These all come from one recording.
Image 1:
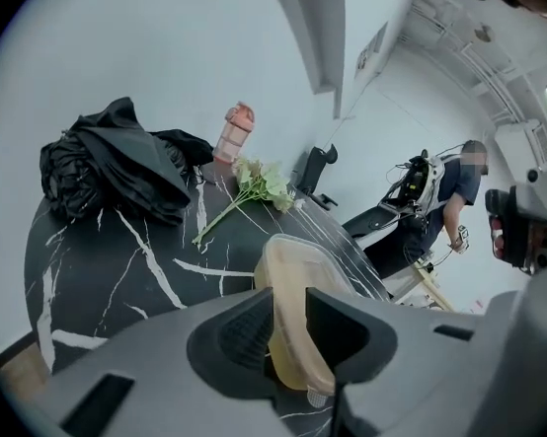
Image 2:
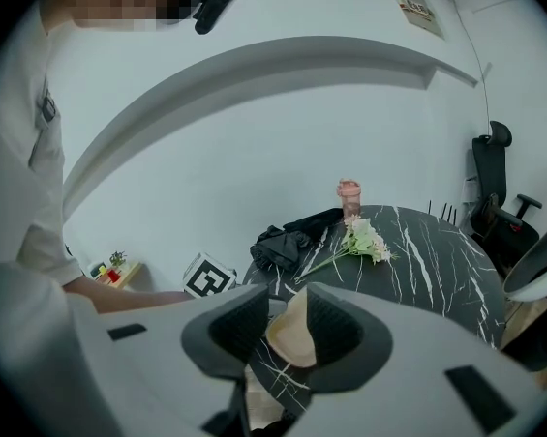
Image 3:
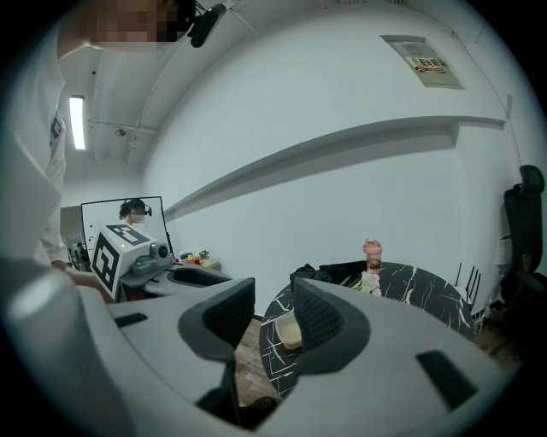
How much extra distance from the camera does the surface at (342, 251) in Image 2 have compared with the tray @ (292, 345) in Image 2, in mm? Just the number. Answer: 198
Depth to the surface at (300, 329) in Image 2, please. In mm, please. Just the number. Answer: 260
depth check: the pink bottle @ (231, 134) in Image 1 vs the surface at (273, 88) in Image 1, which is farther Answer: surface at (273, 88) in Image 1
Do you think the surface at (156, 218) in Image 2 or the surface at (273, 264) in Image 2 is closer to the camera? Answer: surface at (273, 264) in Image 2
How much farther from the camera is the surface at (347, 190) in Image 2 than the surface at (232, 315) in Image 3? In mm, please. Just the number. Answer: 451
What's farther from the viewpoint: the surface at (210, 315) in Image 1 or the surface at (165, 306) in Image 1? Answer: surface at (165, 306) in Image 1
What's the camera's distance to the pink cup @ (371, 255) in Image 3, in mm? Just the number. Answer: 534
